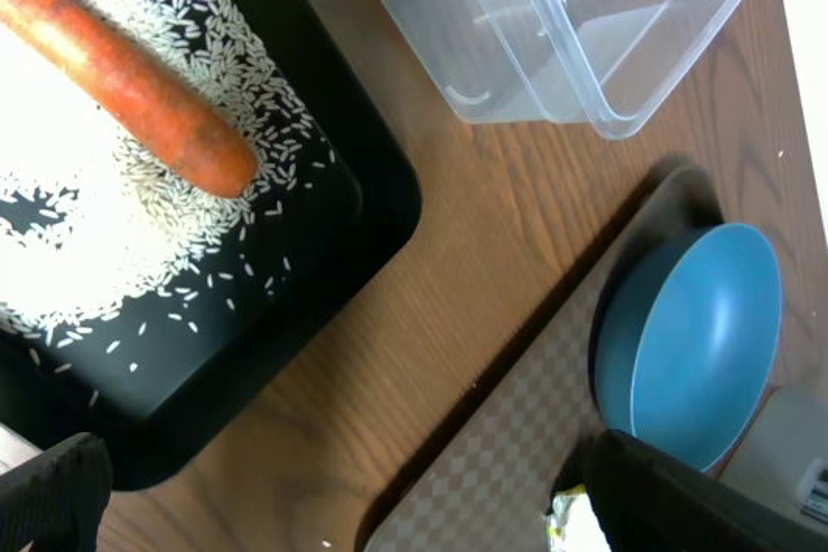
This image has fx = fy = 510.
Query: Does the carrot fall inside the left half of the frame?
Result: Yes
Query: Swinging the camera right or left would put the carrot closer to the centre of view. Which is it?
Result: Left
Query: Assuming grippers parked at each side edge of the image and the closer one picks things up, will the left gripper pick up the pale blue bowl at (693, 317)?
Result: No
